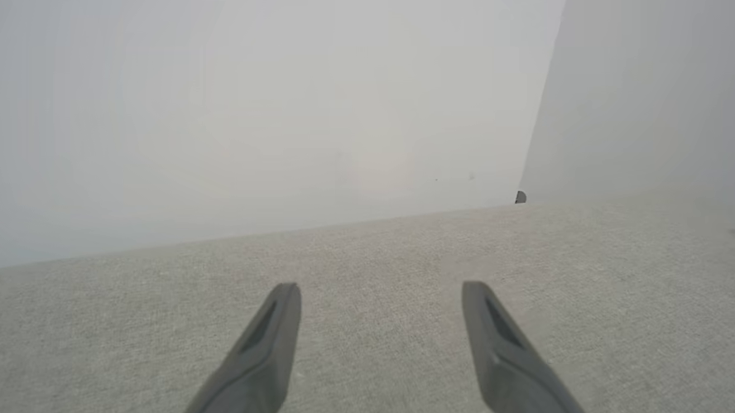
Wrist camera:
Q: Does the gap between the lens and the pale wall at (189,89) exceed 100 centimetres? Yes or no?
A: No.
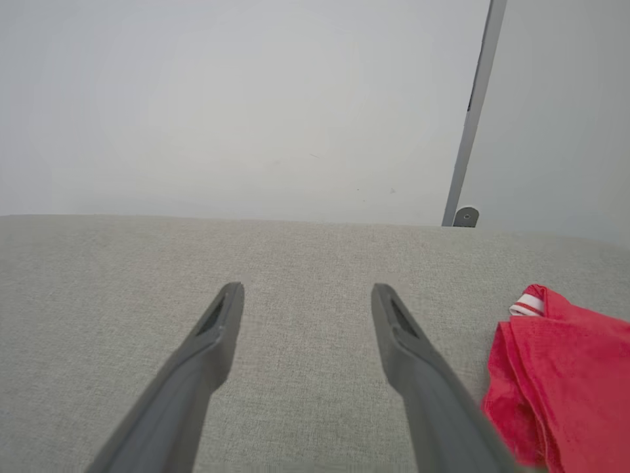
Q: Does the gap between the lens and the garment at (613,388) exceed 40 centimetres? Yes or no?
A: No.
